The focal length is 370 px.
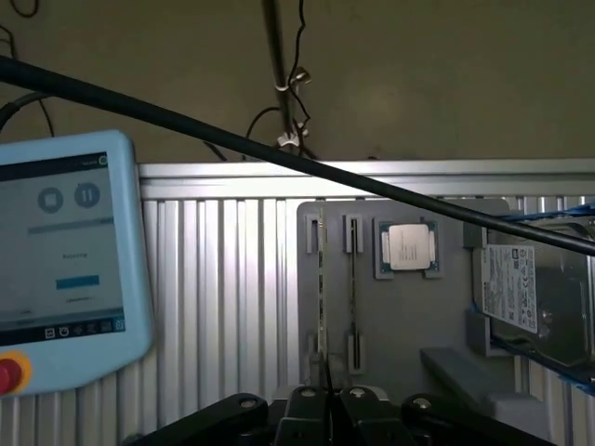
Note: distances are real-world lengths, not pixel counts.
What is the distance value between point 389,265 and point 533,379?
0.18 meters

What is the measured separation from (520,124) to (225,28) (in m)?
1.04

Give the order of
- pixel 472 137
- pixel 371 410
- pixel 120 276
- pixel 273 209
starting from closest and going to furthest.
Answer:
pixel 371 410, pixel 120 276, pixel 273 209, pixel 472 137

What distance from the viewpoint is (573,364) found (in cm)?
22.4

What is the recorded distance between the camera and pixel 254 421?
0.10 m

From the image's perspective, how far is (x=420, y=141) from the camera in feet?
3.96

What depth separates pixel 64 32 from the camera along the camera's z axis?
4.072 ft

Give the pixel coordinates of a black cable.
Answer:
(279, 153)

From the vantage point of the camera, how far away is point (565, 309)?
23.0 centimetres

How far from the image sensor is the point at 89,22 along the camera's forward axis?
1.24 metres

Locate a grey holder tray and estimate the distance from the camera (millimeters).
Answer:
[409, 326], 354 millimeters

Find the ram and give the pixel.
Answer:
[323,279]

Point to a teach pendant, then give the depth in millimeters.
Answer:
(65, 260), 329 millimeters

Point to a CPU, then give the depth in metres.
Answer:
(409, 246), 0.344 metres

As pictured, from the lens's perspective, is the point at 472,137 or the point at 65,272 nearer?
the point at 65,272

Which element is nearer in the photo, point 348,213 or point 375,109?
point 348,213

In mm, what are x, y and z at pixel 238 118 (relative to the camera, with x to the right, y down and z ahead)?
(-193, -360, 1208)

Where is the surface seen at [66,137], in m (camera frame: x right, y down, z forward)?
(-0.207, -0.080, 0.326)

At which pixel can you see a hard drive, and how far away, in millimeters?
[525,288], 268 millimeters

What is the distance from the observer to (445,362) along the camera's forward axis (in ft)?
1.02

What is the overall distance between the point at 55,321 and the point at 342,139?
103.2 centimetres

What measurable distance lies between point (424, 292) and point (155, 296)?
0.26 meters

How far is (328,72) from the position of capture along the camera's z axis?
1.23 meters
